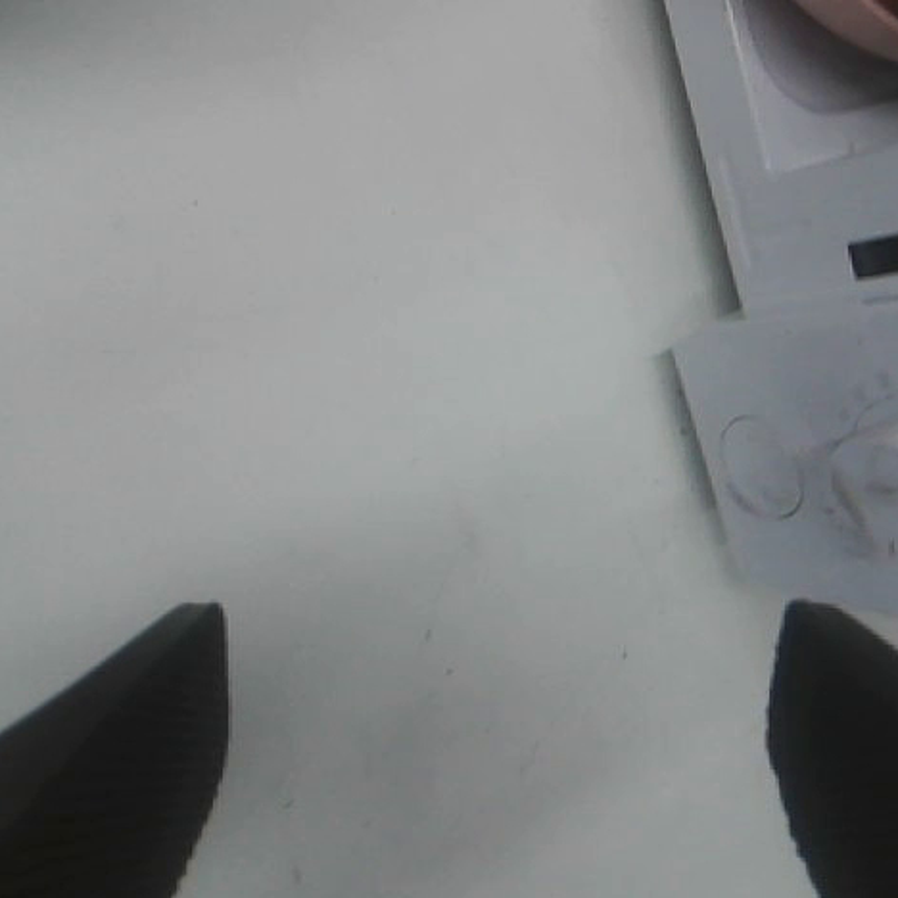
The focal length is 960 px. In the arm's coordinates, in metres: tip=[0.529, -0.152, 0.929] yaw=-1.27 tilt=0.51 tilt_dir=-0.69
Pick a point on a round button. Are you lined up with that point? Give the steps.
Round button: pixel (762, 471)
Where the gripper would land: (225, 474)
Gap right in the picture ≈ 0.164 m
Gap up in the picture ≈ -0.003 m
Picture right, in the arm's axes = (cos(yaw), sin(yaw)) = (cos(-1.27), sin(-1.27)) = (0.296, -0.955)
Picture up, in the arm's axes = (-sin(yaw), cos(yaw)) = (0.955, 0.296)
Move = gap right × picture right + gap up × picture up = 0.164 × (0.296, -0.955) + (-0.003) × (0.955, 0.296) = (0.046, -0.158) m
Target = tip + move = (0.529, -0.152) + (0.046, -0.158) = (0.575, -0.310) m
Distance to move = √(0.046² + (-0.158)²) = 0.165 m
Lined up (within 0.02 m)? 0.165 ≥ 0.02, so no
